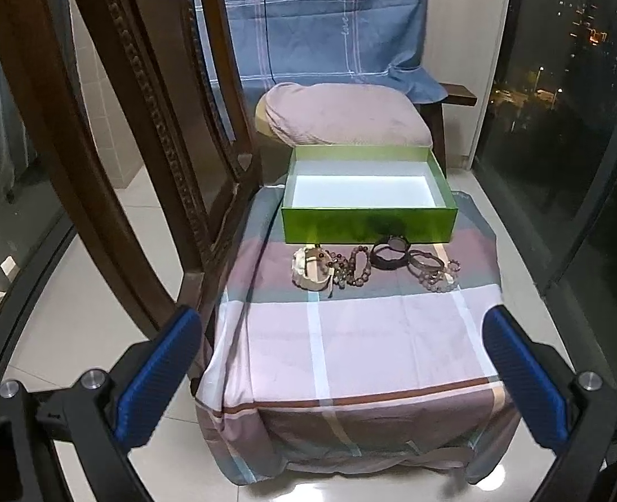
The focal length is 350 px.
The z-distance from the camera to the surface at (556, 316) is 89.1 centimeters.
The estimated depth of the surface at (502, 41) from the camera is 102.4 centimeters.
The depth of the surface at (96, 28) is 20.5 centimeters.
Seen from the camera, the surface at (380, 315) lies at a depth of 46.2 centimeters.
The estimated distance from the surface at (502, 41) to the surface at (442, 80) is 31.4 centimeters.
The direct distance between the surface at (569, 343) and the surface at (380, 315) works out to 80.2 centimeters.
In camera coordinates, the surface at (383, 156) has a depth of 66.1 centimeters.
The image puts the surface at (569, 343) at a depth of 81.2 centimeters.
